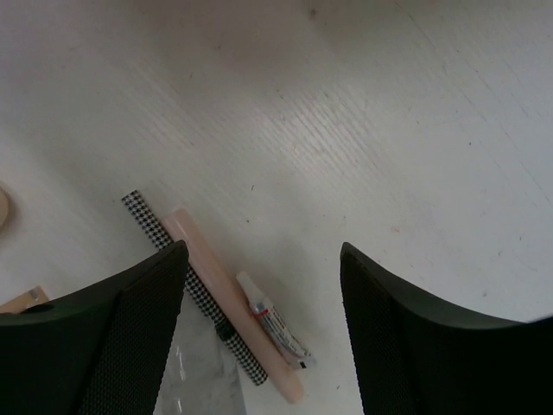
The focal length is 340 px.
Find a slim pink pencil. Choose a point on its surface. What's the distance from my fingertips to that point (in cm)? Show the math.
Where the fingertips would meet: pixel (262, 250), depth ≈ 14.9 cm
Slim pink pencil: pixel (179, 224), depth ≈ 18.1 cm
Ahead = object depth - fingertip depth = 18.1 - 14.9 = 3.2 cm
Right of the fingertips ≈ -4.6 cm
Down from the fingertips ≈ -1.0 cm
Distance = √(ahead² + right² + down²) = √(3.2² + (-4.6)² + (-1.0)²) = 5.7 cm
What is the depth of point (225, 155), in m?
0.181
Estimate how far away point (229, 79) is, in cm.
17.6
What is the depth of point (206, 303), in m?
0.185
